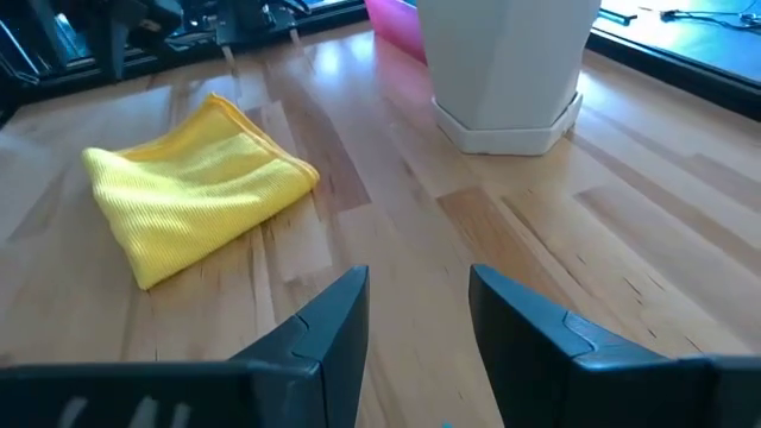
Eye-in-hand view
**right of the claw: the towel @ x=188, y=188? Write 1 for yes and 0 for no.**
0

**Please estimate how far the towel @ x=188, y=188 lies ahead of the gripper tips along its pointing axis.**
21.4 cm from the fingertips.

